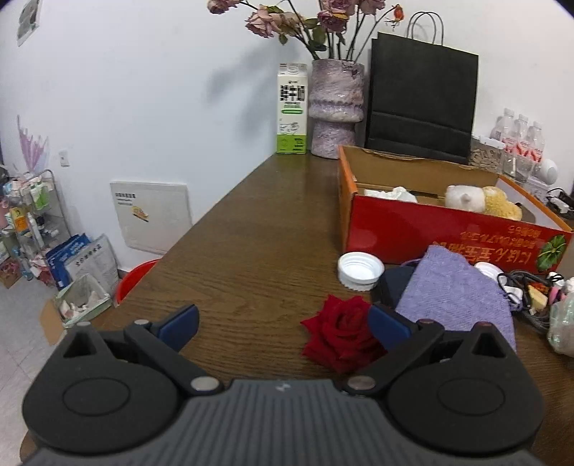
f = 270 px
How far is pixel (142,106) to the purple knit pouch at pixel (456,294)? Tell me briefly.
roughly 1.01 m
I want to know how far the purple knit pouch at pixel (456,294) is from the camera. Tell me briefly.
Estimated at 0.17 m.
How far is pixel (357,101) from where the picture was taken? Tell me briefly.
0.53 m.
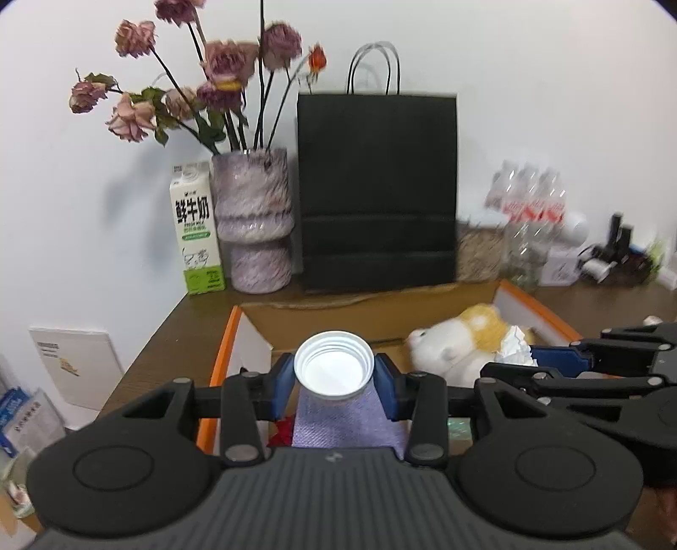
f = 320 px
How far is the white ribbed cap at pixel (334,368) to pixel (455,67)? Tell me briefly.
roughly 0.61 m
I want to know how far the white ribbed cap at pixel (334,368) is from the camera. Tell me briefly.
Estimated at 0.14 m.
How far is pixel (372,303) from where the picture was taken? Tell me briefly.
0.36 m.
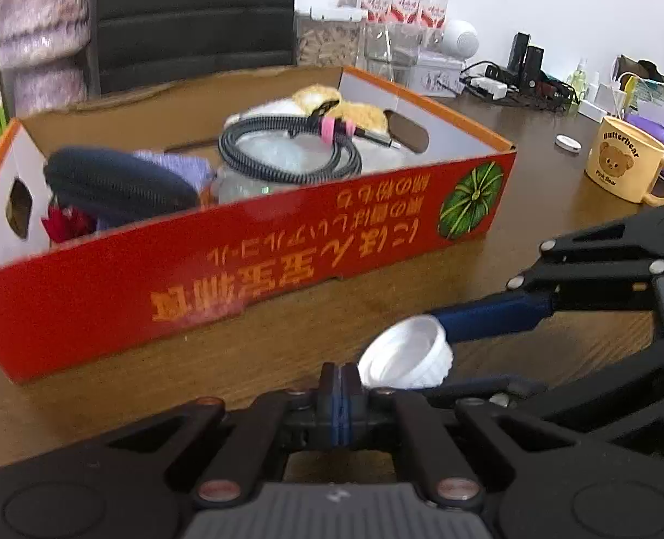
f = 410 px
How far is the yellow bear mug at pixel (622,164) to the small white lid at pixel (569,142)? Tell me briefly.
roughly 0.14 m
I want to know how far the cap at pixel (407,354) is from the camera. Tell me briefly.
Estimated at 0.17 m.
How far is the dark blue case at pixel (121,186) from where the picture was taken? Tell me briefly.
0.14 m.
